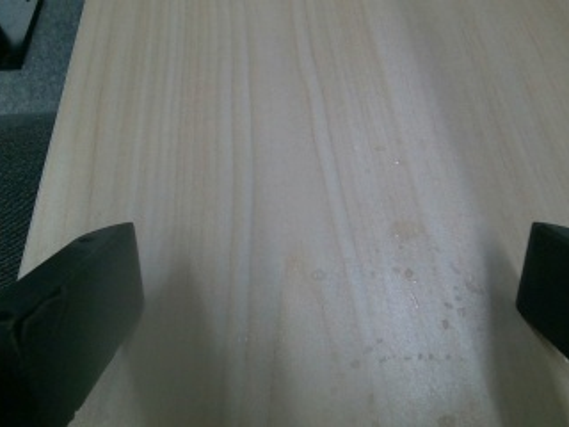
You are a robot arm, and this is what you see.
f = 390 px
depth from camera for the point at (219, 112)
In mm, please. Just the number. 126
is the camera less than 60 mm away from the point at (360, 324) No
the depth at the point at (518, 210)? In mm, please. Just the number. 107
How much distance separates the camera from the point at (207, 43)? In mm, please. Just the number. 142
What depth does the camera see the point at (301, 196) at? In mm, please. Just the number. 111
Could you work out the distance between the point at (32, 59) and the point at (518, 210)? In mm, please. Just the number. 1308
